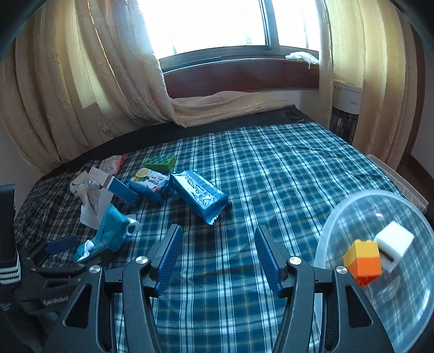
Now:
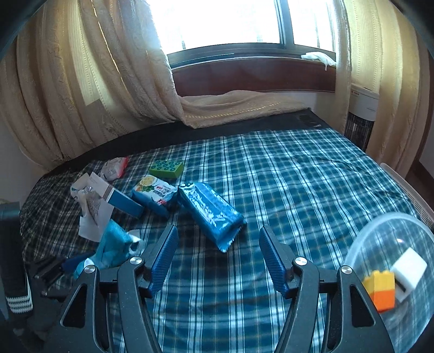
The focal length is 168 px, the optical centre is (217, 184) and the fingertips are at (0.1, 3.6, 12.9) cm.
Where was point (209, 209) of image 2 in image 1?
[198, 191]
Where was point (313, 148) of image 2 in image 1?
[294, 140]
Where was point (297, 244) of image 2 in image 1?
[278, 219]
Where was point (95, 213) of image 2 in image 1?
[95, 203]
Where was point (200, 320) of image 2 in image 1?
[191, 290]
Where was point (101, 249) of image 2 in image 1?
[101, 231]
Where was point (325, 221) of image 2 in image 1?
[305, 200]
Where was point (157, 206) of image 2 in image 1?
[152, 193]
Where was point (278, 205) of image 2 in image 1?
[260, 187]
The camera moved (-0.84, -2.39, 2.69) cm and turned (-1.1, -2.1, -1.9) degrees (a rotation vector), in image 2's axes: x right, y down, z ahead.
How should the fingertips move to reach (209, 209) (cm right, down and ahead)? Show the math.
In image 1: (198, 191)
Lens distortion: small
With the camera's turn undone = (198, 191) rotated by (1.1, 2.1, 1.9) degrees = (204, 187)
Disparity in y = 187 − 209 = -22 px
Pixels from centre = 187 − 184 = 3 px
Depth = (focal length × move down − pixels from centre × move ahead) / disparity = (168 × (-2.39) − 3 × 2.69) / (-22) = (-401.52 − 8.07) / (-22) = -409.59 / (-22) = 18.6 cm
Right of the camera ≈ -0.8 cm
Down from the camera ≈ 2.9 cm
From the fingertips = (right, down, depth) − fingertips = (-0.8, 2.9, 18.6) − (0.1, 3.6, 12.9) = (-0.9, -0.7, 5.7) cm
Between the fingers? no
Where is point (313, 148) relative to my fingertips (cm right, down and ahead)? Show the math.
In image 1: (294, 140)
Lens distortion: large, but it has little effect on this depth
With the camera's turn undone = (294, 140) rotated by (1.1, 2.1, 1.9) degrees = (304, 138)
Disparity in y = 138 − 148 = -10 px
Pixels from centre = 138 − 184 = -46 px
Depth = (focal length × move down − pixels from centre × move ahead) / disparity = (168 × (-2.39) − (-46) × 2.69) / (-10) = (-401.52 − (-123.74)) / (-10) = -277.78 / (-10) = 27.8 cm
Right of the camera ≈ 18.4 cm
Down from the camera ≈ -6.8 cm
From the fingertips = (right, down, depth) − fingertips = (18.4, -6.8, 27.8) − (0.1, 3.6, 12.9) = (18.3, -10.4, 14.9) cm
Between the fingers? no
